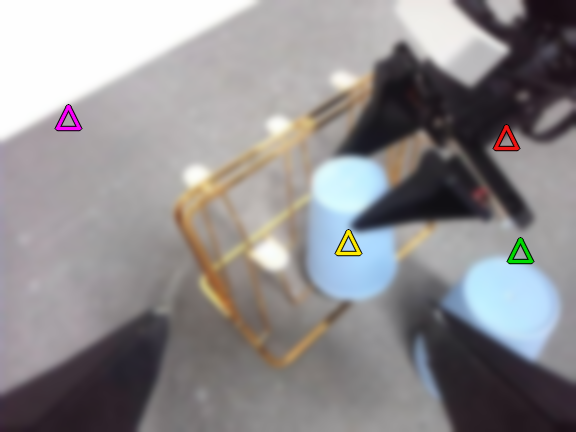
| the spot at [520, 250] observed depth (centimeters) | 42 |
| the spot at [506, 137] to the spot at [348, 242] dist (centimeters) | 33 |
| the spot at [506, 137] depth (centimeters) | 51 |
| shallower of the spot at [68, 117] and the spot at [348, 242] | spot at [348, 242] |
